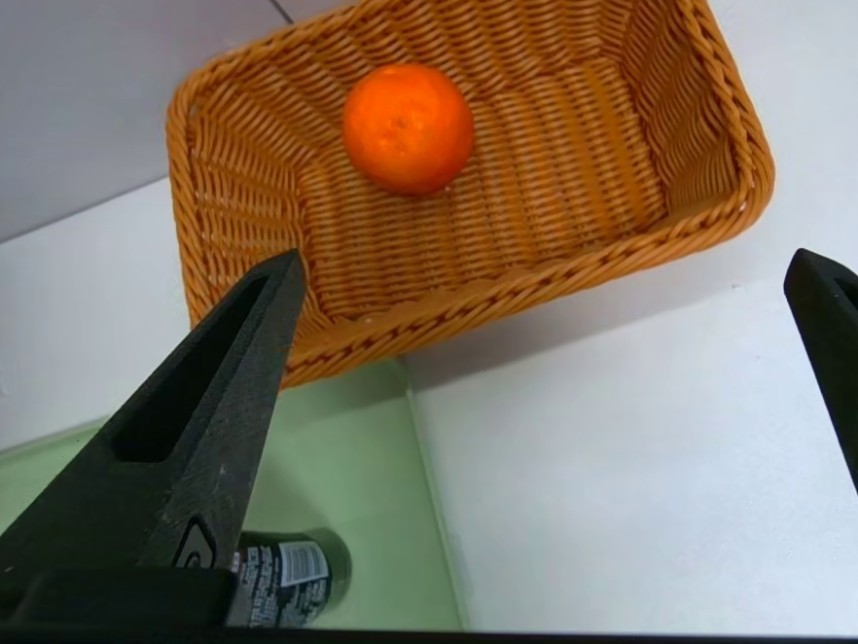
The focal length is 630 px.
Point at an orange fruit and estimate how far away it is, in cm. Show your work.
Position in the image: (408, 125)
Edge pixels: (342, 129), (473, 129)
Apparent size = 473 - 342 = 131 px
Actual size ≈ 7.0 cm
Depth = focal length · actual size / apparent size = 630 · 7.0 / 131 = 33.7 cm
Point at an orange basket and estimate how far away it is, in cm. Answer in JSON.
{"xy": [615, 178], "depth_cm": 37.0}
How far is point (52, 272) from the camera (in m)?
0.466
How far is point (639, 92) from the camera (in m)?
0.368
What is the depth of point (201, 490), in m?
0.076
